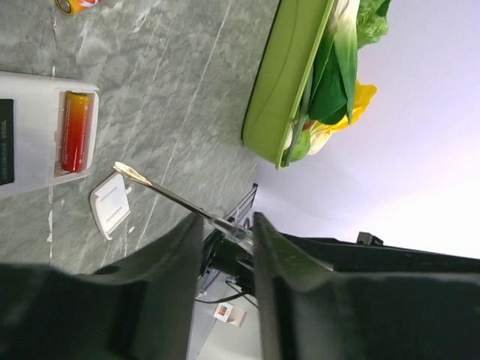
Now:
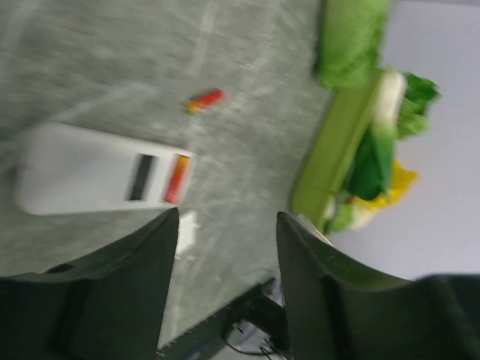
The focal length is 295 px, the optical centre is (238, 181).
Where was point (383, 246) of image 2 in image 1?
[339, 168]
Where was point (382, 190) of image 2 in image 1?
[347, 112]
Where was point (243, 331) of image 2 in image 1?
[207, 276]
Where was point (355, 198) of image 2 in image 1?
[315, 123]
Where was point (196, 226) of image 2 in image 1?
[129, 190]
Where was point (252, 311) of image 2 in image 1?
[213, 257]
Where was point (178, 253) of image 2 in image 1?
[108, 230]
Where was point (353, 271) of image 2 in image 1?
on the gripper
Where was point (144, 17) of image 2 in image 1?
out of view
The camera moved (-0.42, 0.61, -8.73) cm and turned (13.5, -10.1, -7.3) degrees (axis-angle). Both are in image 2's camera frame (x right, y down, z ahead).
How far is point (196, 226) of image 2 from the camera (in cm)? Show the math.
Match in image 1: (129, 190)
Lens distortion: small
Without the rotation = (129, 190) rotated by (-13.5, 10.1, 7.3) degrees = (178, 249)
Disparity in y = 249 − 226 = 23 px
Pixels from centre = 249 − 181 = 68 px
Depth = (focal length × move down − pixels from centre × move ahead) / disparity = (295 × 0.61 − 68 × (-8.73)) / 23 = (179.95 − (-593.64)) / 23 = 773.59 / 23 = 33.6 cm
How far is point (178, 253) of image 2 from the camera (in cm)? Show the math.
Match in image 1: (108, 230)
Lens distortion: small
Without the rotation = (108, 230) rotated by (-13.5, 10.1, 7.3) degrees = (151, 286)
Disparity in y = 286 − 253 = 33 px
Pixels from centre = 286 − 181 = 105 px
Depth = (focal length × move down − pixels from centre × move ahead) / disparity = (295 × 0.61 − 105 × (-8.73)) / 33 = (179.95 − (-916.65)) / 33 = 1096.6 / 33 = 33.2 cm
